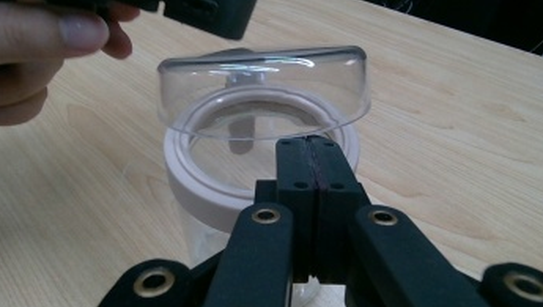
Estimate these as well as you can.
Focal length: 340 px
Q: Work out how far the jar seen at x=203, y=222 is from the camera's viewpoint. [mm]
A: 115 millimeters
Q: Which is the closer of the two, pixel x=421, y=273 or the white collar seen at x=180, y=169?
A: pixel x=421, y=273
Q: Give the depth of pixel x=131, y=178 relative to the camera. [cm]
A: 24.5 centimeters
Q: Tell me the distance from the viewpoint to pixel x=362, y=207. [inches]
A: 3.1 inches
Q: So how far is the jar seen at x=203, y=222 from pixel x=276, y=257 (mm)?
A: 60 millimeters
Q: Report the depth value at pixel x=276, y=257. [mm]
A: 61 millimeters
